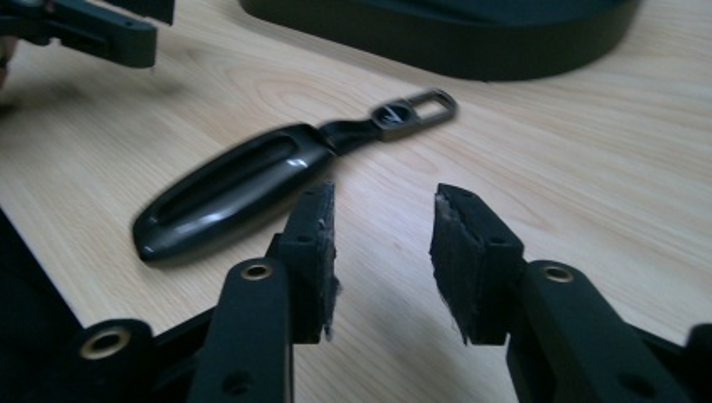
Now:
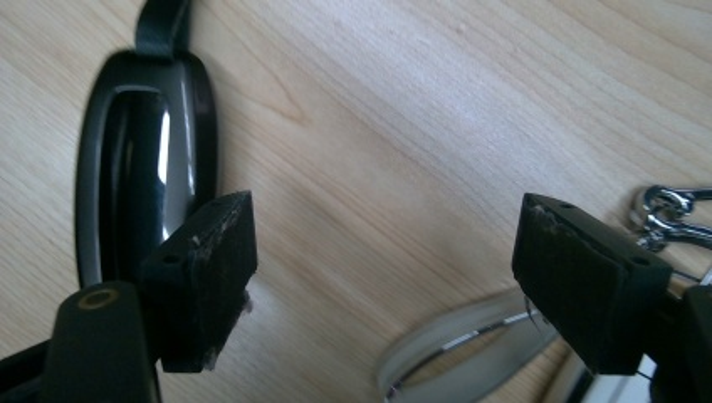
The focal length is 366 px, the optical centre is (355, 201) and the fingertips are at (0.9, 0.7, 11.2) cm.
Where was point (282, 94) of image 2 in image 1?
[523, 209]
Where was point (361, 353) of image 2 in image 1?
out of view
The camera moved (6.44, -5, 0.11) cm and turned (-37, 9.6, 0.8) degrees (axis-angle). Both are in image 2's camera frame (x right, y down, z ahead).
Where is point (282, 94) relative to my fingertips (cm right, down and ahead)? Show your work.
In image 1: (523, 209)
Lens distortion: small
Without the rotation = (523, 209) rotated by (37, -9.6, -0.8) degrees = (478, -56)
Disparity in x = 478 − 282 = 196 px
Pixels from centre = 478 − 355 = 123 px
Depth = (focal length × move right − pixels from centre × move ahead) / disparity = (366 × 6.44 − 123 × 0.11) / 196 = (2357.04 − 13.53) / 196 = 2343.51 / 196 = 12.0 cm
Right of the camera = (x − centre x) × depth / focal length = (282 − 355) × 12.0 / 366 = -2.4 cm
Down from the camera = (y − centre y) × depth / focal length = (94 − 201) × 12.0 / 366 = -3.5 cm
From the fingertips = (right, down, depth) − fingertips = (-2.4, -3.5, 12.0) − (0.9, 0.7, 11.2) = (-3.3, -4.2, 0.8) cm
Would the fingertips close on that exact spot? no
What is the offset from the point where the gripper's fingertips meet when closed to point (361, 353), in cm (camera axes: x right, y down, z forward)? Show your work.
In image 1: out of view, so can't triangulate
Depth by eye ≈ 11.9 cm
Right of the camera = (x − centre x) × depth / focal length = (361 − 355) × 11.9 / 366 = 0.2 cm
Down from the camera = (y − centre y) × depth / focal length = (353 − 201) × 11.9 / 366 = 4.9 cm
From the fingertips = (right, down, depth) − fingertips = (0.2, 4.9, 11.9) − (0.9, 0.7, 11.2) = (-0.7, 4.2, 0.7) cm
Would the fingertips close on that exact spot? no
